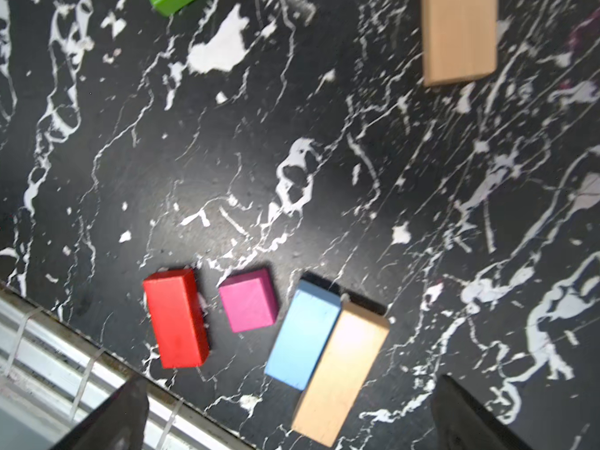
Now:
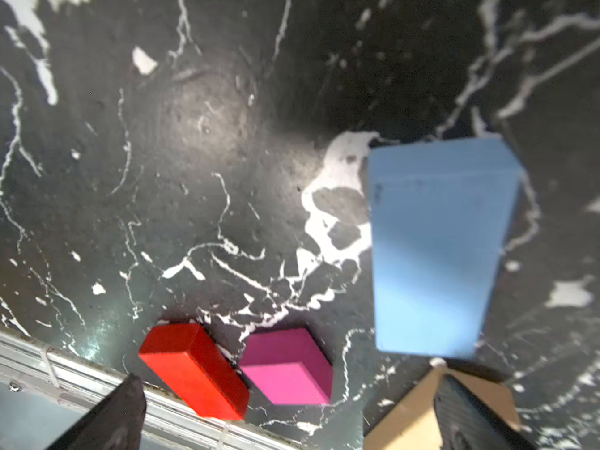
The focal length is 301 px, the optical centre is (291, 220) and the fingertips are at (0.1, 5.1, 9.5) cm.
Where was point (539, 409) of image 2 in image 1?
[407, 343]
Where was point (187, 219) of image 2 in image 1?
[213, 180]
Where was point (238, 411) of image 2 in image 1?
[200, 362]
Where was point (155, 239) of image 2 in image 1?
[188, 193]
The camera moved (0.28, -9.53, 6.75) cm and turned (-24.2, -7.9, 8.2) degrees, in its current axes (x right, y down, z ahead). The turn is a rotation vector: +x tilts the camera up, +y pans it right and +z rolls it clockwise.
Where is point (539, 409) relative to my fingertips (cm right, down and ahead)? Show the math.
Match in image 1: (407, 343)
Lens distortion: small
Without the rotation = (407, 343) rotated by (24.2, 7.9, -8.2) degrees = (456, 193)
Disparity in y = 193 − 409 = -216 px
Pixels from centre = 193 − 220 = -27 px
Depth = (focal length × move down − pixels from centre × move ahead) / disparity = (301 × (-9.53) − (-27) × 6.75) / (-216) = (-2868.53 − (-182.25)) / (-216) = -2686.28 / (-216) = 12.4 cm
Right of the camera ≈ 10.3 cm
Down from the camera ≈ 7.2 cm
Offset = (right, down, depth) − fingertips = (10.3, 7.2, 12.4) − (0.1, 5.1, 9.5) = (10.2, 2.1, 2.9) cm
Would the fingertips close on that exact spot? no
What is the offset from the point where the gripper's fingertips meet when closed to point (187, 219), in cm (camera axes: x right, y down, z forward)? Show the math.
Match in image 1: (213, 180)
Lens distortion: small
Without the rotation = (213, 180) rotated by (24.2, 7.9, -8.2) degrees = (233, 48)
Disparity in y = 48 − 219 = -171 px
Pixels from centre = 48 − 220 = -172 px
Depth = (focal length × move down − pixels from centre × move ahead) / disparity = (301 × (-9.53) − (-172) × 6.75) / (-171) = (-2868.53 − (-1161)) / (-171) = -1707.53 / (-171) = 10.0 cm
Right of the camera = (x − centre x) × depth / focal length = (187 − 291) × 10.0 / 301 = -3.5 cm
Down from the camera = (y − centre y) × depth / focal length = (219 − 220) × 10.0 / 301 = 0.0 cm
Offset = (right, down, depth) − fingertips = (-3.5, 0.0, 10.0) − (0.1, 5.1, 9.5) = (-3.6, -5.1, 0.5) cm
Would the fingertips close on that exact spot? no
